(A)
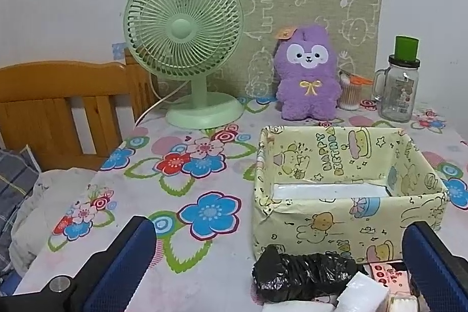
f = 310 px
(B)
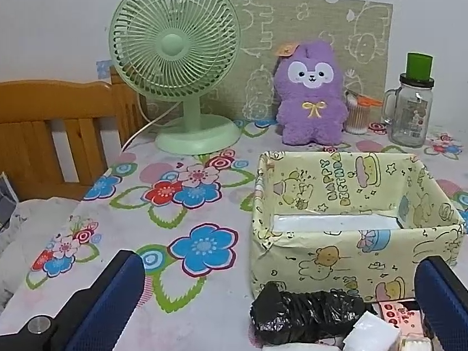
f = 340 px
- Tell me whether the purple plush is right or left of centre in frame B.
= right
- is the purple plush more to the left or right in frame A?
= right
